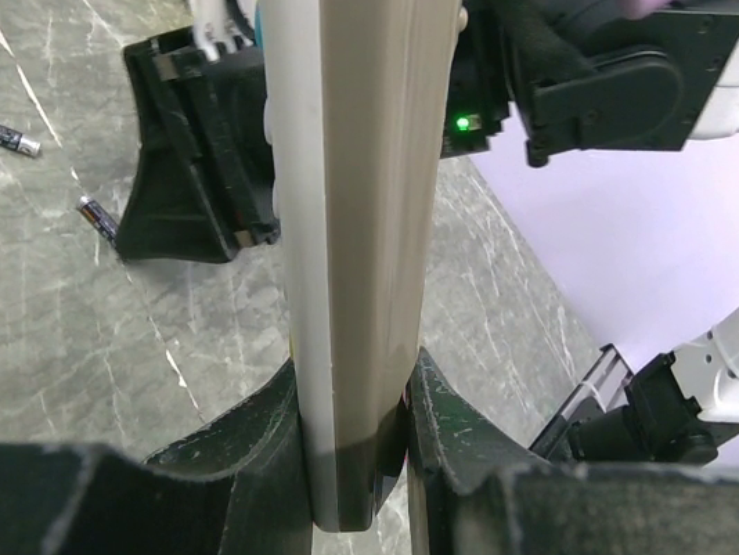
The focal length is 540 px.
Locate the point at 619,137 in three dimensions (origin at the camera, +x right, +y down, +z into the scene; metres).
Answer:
(0.097, -0.054, 0.207)

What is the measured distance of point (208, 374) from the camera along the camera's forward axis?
1.008 ft

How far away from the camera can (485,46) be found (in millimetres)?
213

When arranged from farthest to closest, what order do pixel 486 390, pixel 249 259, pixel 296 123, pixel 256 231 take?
pixel 486 390, pixel 249 259, pixel 256 231, pixel 296 123

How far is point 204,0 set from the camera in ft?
0.758

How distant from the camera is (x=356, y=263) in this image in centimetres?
7.1

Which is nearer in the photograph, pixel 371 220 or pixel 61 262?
pixel 371 220

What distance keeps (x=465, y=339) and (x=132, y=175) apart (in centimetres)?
31.8

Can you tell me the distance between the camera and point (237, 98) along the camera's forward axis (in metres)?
0.233

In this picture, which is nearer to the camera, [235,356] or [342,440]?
[342,440]

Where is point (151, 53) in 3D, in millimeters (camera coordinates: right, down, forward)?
(-87, -89, 220)

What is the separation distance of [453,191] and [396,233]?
641 millimetres

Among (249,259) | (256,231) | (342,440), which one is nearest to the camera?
(342,440)

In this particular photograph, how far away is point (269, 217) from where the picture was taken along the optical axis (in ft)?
0.842

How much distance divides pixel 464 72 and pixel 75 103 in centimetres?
26.7

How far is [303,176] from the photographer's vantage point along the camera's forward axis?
0.209 ft

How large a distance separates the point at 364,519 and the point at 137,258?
0.769 feet

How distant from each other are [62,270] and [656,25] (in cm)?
29.0

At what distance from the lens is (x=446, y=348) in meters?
0.484

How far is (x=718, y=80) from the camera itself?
203 mm

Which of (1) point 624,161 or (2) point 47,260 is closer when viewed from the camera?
(2) point 47,260

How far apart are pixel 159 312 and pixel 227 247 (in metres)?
0.075

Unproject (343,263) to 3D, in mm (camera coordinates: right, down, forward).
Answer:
(-3, -2, 71)
